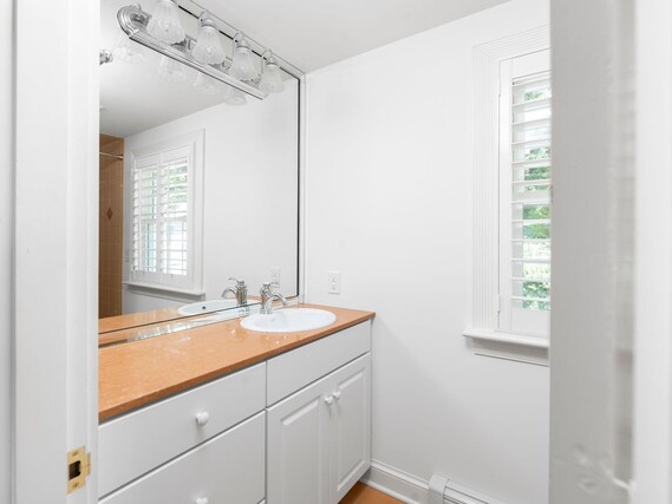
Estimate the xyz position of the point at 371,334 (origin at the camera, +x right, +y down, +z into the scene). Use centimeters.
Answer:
(18, 43, 180)

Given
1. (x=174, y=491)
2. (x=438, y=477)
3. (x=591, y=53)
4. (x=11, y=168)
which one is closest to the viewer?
(x=591, y=53)

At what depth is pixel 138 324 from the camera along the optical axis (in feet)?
4.41

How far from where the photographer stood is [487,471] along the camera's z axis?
152 cm

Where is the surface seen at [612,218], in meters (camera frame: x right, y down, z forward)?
(0.17, -0.02, 0.22)

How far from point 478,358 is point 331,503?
0.88m

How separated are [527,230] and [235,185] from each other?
4.46 feet

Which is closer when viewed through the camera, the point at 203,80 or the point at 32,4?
the point at 32,4

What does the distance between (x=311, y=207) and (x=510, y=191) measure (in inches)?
40.7

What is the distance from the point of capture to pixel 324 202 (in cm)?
197

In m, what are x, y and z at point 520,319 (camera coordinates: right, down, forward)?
(0.76, 0.28, 1.46)

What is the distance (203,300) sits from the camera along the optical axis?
1.60m

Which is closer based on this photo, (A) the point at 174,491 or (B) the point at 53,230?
(B) the point at 53,230

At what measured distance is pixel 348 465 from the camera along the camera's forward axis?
5.20 ft

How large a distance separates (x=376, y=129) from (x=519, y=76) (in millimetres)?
645

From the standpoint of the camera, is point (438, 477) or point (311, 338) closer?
point (311, 338)

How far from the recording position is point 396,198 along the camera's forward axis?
68.3 inches

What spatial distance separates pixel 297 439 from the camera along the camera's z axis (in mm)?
1274

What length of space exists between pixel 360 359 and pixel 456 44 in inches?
60.3

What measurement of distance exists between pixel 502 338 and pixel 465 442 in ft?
1.71

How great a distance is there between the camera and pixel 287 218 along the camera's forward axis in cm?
201

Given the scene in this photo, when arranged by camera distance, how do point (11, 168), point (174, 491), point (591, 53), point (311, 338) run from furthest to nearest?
1. point (311, 338)
2. point (174, 491)
3. point (11, 168)
4. point (591, 53)

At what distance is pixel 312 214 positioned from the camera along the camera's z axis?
2.02 metres
